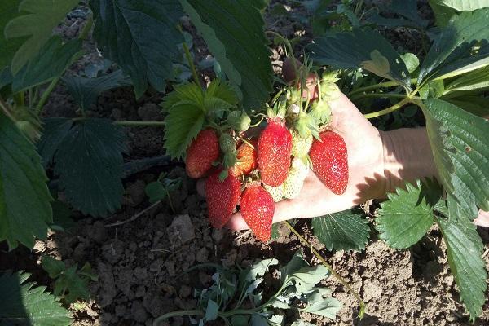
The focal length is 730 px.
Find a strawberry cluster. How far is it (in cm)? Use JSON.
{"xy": [268, 156], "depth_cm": 56.2}
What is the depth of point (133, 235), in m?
0.64
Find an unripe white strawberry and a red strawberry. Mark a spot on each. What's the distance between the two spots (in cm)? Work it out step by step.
Unripe white strawberry: at (295, 178), depth: about 60.2 cm
Red strawberry: at (275, 152), depth: about 56.0 cm
Difference across the image: about 2.8 cm
Depth difference = 60.2 - 56.0 = 4.2 cm
Distance = sqrt(difference across the image^2 + depth difference^2) = sqrt(2.8^2 + 4.2^2) = 5.0 cm
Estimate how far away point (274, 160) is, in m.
0.56
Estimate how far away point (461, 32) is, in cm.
58.2
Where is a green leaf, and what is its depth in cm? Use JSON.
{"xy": [464, 257], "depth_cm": 59.9}
